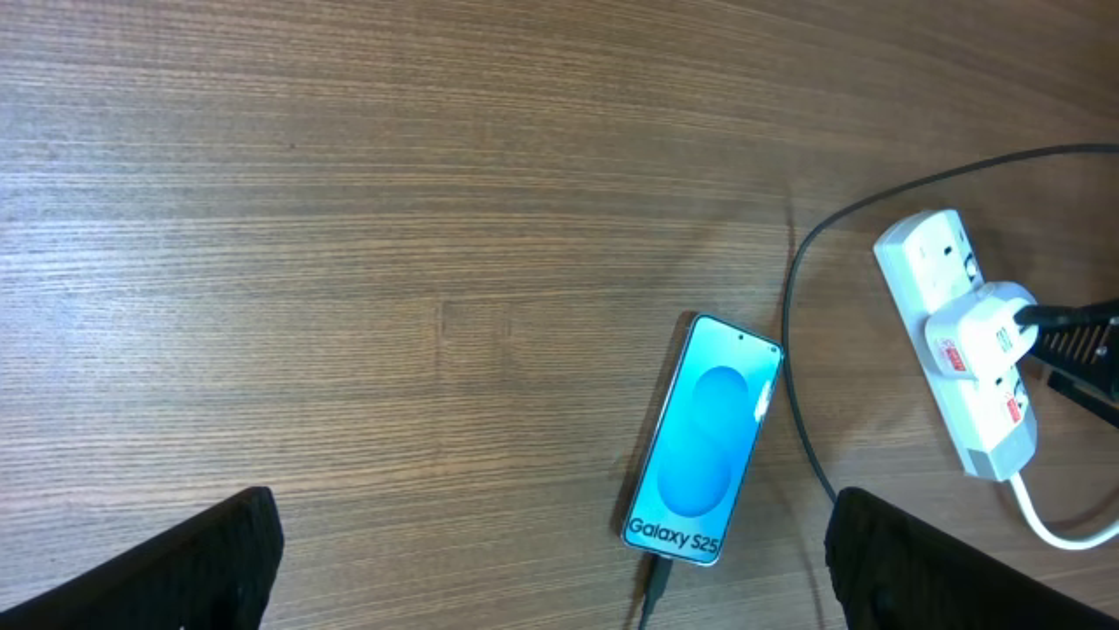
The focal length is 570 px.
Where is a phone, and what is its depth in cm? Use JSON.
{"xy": [724, 377], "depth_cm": 35.0}
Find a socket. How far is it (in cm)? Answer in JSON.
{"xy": [922, 251], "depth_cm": 37.5}
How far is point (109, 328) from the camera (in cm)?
25.7
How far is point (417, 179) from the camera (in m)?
0.30
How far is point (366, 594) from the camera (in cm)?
29.7
